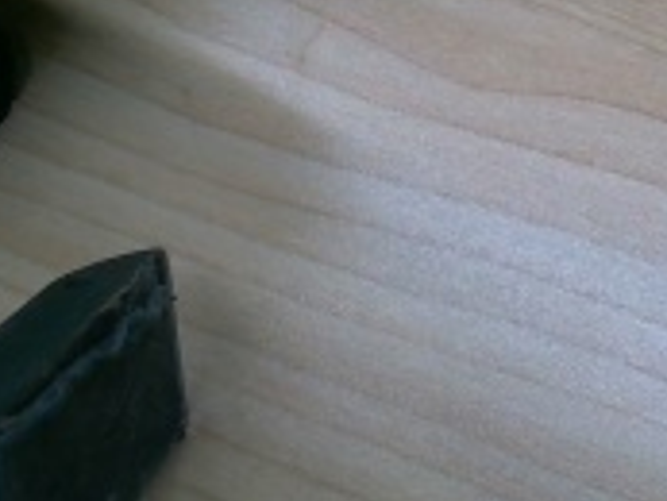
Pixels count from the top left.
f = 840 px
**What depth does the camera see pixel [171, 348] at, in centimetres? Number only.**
9.6

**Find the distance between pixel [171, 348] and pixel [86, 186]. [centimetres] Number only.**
3.6

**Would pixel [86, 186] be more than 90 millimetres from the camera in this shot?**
Yes

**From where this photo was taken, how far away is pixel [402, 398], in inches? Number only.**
4.0

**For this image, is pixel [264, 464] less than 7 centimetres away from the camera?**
No

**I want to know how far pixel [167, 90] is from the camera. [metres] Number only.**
0.128

